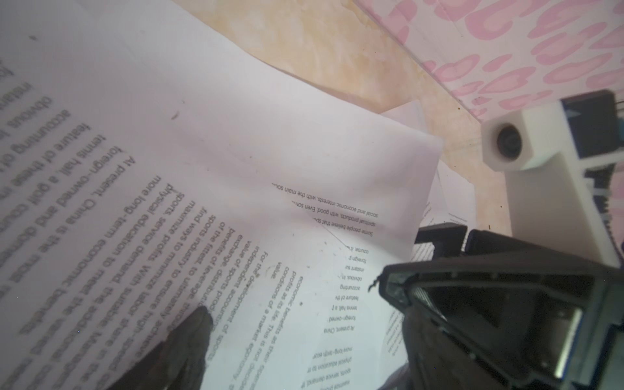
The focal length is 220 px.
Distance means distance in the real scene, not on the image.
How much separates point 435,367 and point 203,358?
3.36 inches

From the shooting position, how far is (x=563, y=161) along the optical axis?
0.107m

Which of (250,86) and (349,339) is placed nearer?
(250,86)

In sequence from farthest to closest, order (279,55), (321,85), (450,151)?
(450,151) > (321,85) > (279,55)

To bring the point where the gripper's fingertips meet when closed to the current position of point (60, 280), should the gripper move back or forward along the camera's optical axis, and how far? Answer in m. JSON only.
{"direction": "back", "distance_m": 0.020}

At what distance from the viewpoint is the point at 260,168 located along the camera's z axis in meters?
0.125

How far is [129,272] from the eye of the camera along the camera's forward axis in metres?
0.085

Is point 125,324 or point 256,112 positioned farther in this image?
point 256,112

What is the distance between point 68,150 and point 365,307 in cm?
18.9

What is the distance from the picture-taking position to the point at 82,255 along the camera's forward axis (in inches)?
3.05

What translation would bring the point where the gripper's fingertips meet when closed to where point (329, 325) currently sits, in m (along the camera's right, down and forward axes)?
(0.018, 0.031, 0.053)

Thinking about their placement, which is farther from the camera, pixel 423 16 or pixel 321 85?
pixel 423 16

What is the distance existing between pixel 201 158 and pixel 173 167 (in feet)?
0.043

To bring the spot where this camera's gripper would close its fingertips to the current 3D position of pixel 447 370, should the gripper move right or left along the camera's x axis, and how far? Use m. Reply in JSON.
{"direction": "right", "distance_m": 0.044}

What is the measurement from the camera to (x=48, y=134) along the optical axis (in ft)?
0.246

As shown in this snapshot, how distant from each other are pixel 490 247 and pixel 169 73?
20.4 centimetres

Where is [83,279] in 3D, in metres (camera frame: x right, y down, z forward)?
(-0.078, 0.028, 0.077)

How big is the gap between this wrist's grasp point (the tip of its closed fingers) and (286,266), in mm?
39

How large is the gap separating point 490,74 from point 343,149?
14.88 inches

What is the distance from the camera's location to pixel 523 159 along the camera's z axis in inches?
4.73

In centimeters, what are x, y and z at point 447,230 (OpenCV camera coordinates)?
(10.8, 2.5, 16.4)

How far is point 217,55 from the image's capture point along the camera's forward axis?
11.5 cm

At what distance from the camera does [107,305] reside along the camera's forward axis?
8.0 cm

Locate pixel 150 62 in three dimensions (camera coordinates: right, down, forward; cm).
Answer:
(-6.7, -5.4, 9.6)

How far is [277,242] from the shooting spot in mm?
127

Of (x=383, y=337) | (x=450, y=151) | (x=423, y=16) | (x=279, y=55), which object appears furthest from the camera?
(x=450, y=151)

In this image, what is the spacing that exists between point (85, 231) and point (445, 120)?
398 mm
